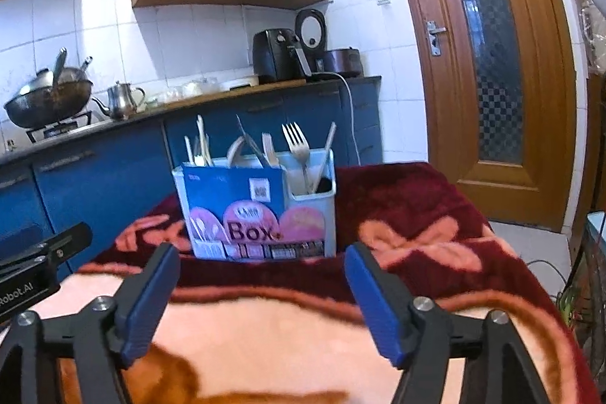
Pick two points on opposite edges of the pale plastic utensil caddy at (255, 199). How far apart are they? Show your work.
Actual span: about 13.1 cm
Edges: (252, 156), (260, 260)
Apparent span = sqrt((260 - 252)^2 + (260 - 156)^2) = 104 px
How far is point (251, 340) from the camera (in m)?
0.211
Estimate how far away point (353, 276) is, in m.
0.105
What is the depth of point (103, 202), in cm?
66.5
